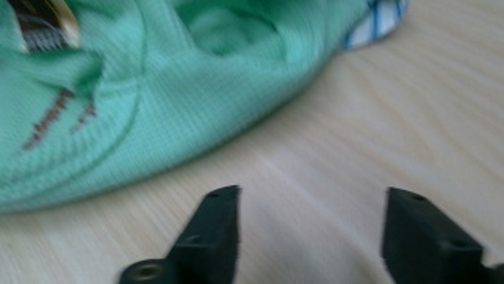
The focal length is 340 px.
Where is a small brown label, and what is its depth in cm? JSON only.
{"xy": [44, 16], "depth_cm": 14.5}
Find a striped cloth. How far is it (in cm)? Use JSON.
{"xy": [381, 21], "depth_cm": 18.0}
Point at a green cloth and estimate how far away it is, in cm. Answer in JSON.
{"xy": [177, 101], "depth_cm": 13.4}
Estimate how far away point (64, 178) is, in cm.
12.7
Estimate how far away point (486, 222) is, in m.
0.128
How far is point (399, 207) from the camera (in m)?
0.086
